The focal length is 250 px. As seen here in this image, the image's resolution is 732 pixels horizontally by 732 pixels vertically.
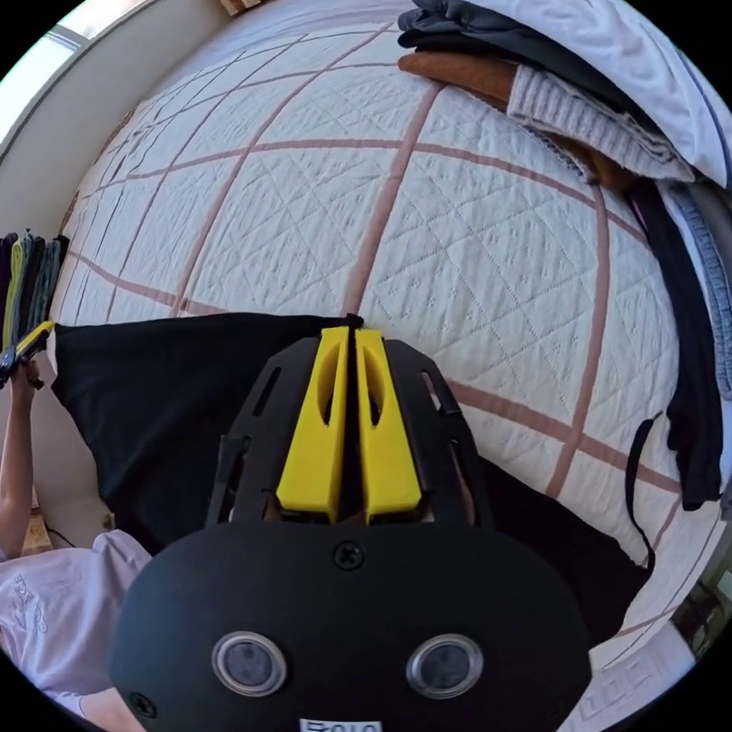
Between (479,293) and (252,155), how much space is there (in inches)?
13.68

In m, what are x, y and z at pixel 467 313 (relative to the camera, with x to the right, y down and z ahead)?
(0.085, -0.043, 0.201)

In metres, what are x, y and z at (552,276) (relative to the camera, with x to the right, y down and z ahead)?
(0.174, -0.082, 0.190)

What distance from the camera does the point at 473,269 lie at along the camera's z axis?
202 mm

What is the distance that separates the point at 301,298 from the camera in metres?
0.227

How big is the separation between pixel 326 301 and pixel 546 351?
0.200 meters

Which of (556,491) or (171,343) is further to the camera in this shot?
(171,343)

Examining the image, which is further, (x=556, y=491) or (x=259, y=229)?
(x=259, y=229)

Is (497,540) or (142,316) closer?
(497,540)

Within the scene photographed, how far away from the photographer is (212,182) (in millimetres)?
268

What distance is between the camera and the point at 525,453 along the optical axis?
0.183m

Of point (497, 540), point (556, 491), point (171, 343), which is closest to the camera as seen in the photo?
point (497, 540)

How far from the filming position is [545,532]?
15.9 centimetres

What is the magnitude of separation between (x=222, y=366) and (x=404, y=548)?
23.5 centimetres

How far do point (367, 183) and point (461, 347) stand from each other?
192 mm

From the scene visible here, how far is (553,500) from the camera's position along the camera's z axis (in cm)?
16.3

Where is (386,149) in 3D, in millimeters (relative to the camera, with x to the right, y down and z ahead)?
(26, -245, 224)

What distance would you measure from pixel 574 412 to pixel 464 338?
0.123 metres

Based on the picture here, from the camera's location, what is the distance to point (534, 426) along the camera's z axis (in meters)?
0.184

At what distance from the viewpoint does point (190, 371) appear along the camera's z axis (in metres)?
0.232

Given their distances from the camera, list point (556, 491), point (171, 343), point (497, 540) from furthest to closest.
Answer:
point (171, 343), point (556, 491), point (497, 540)

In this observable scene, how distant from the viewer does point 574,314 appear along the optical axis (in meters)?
0.184

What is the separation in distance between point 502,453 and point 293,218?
0.302 m
